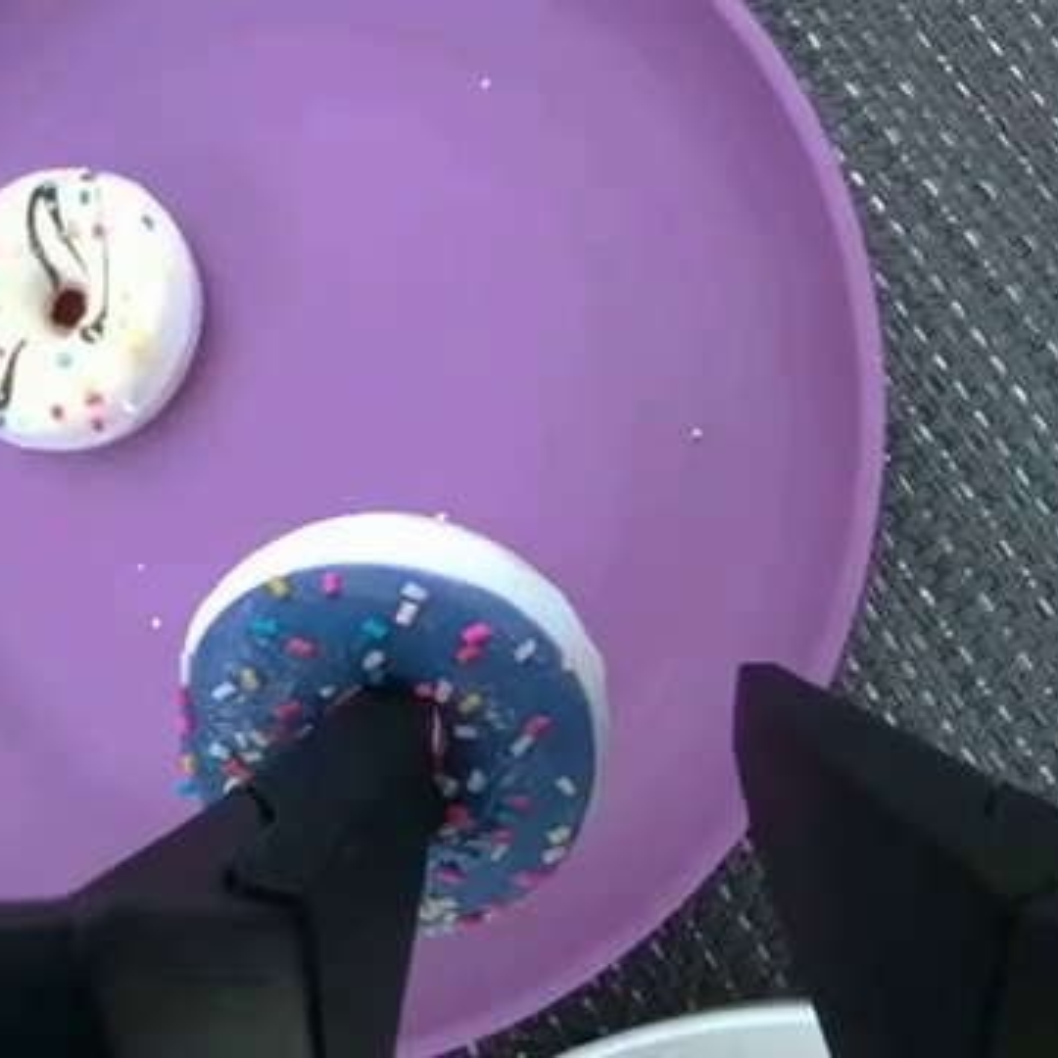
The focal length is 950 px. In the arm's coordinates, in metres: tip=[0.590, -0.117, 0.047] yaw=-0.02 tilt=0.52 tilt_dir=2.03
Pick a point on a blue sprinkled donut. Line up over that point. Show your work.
Blue sprinkled donut: pixel (436, 662)
Spot straight below the gripper: (584, 697)
Offset right in the picture ≈ -0.011 m
Offset up in the picture ≈ 0.004 m
Picture right, in the arm's axes = (cos(yaw), sin(yaw)) = (cos(-0.02), sin(-0.02)) = (1.000, -0.020)
Picture up, in the arm's axes = (-sin(yaw), cos(yaw)) = (0.020, 1.000)
Move = offset right · picture right + offset up · picture up = -0.011 · (1.000, -0.020) + 0.004 · (0.020, 1.000) = (-0.011, 0.004) m
Goal = tip + move = (0.590, -0.117) + (-0.011, 0.004) = (0.579, -0.113) m
Length of the move = √((-0.011)² + 0.004²) = 0.012 m
Lined up to begin with (within 0.02 m)? 0.012 < 0.02, so yes
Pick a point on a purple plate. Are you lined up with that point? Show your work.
Purple plate: pixel (436, 268)
Spot straight below the gripper: (584, 697)
Offset right in the picture ≈ -0.031 m
Offset up in the picture ≈ 0.066 m
Picture right, in the arm's axes = (cos(yaw), sin(yaw)) = (cos(-0.02), sin(-0.02)) = (1.000, -0.020)
Picture up, in the arm's axes = (-sin(yaw), cos(yaw)) = (0.020, 1.000)
Move = offset right · picture right + offset up · picture up = -0.031 · (1.000, -0.020) + 0.066 · (0.020, 1.000) = (-0.030, 0.067) m
Goal = tip + move = (0.590, -0.117) + (-0.030, 0.067) = (0.560, -0.050) m
Length of the move = √((-0.030)² + 0.067²) = 0.073 m
Lined up (within 0.02 m)? 0.073 ≥ 0.02, so no
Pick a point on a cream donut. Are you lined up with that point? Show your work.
Cream donut: pixel (66, 304)
Spot straight below the gripper: (584, 697)
Offset right in the picture ≈ -0.091 m
Offset up in the picture ≈ 0.061 m
Picture right, in the arm's axes = (cos(yaw), sin(yaw)) = (cos(-0.02), sin(-0.02)) = (1.000, -0.020)
Picture up, in the arm's axes = (-sin(yaw), cos(yaw)) = (0.020, 1.000)
Move = offset right · picture right + offset up · picture up = -0.091 · (1.000, -0.020) + 0.061 · (0.020, 1.000) = (-0.090, 0.063) m
Goal = tip + move = (0.590, -0.117) + (-0.090, 0.063) = (0.500, -0.054) m
Length of the move = √((-0.090)² + 0.063²) = 0.110 m
Lined up (within 0.02 m)? 0.110 ≥ 0.02, so no
